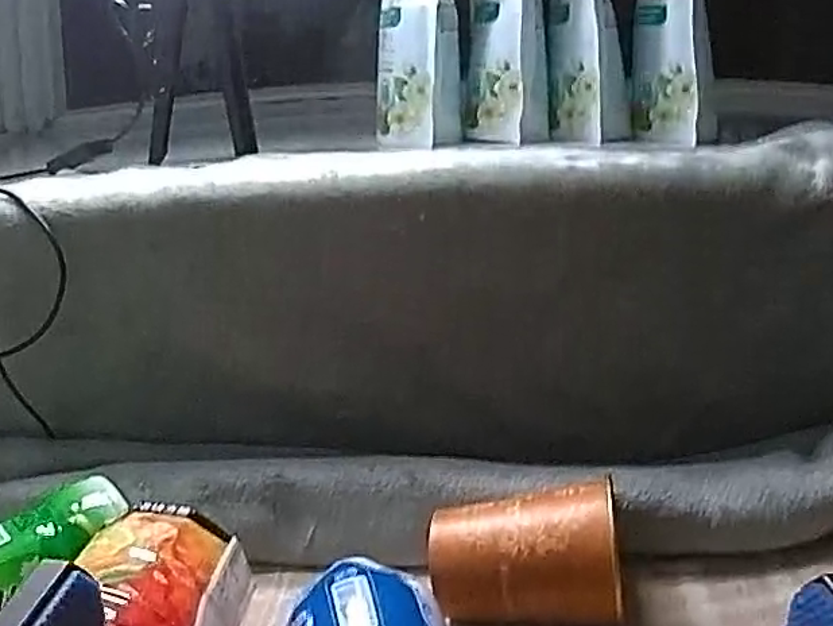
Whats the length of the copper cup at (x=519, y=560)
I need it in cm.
8.2
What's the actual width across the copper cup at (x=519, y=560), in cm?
5.6
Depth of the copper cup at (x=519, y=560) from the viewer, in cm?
34.9
